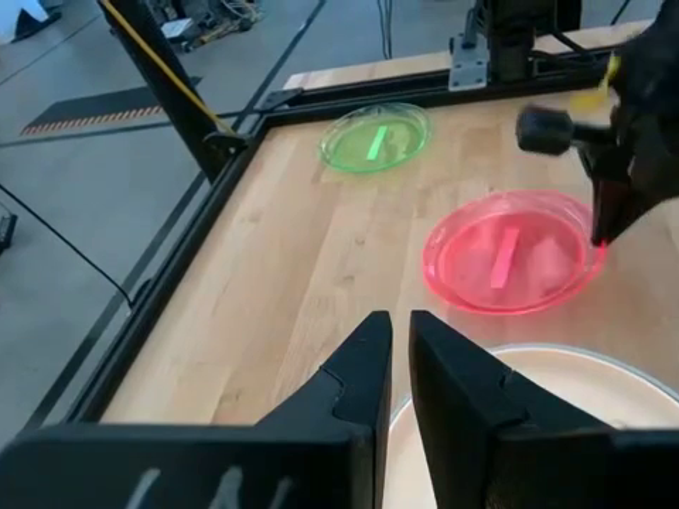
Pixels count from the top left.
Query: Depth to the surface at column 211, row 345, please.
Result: Somewhere near 0.437 m.
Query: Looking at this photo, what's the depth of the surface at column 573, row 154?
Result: It's about 0.485 m away.
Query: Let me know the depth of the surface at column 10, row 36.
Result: It's about 5.179 m away.
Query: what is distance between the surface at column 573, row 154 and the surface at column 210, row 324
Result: That's roughly 0.421 m.
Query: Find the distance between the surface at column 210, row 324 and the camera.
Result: That's 0.457 m.
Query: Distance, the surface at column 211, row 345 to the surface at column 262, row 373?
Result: Just about 0.069 m.
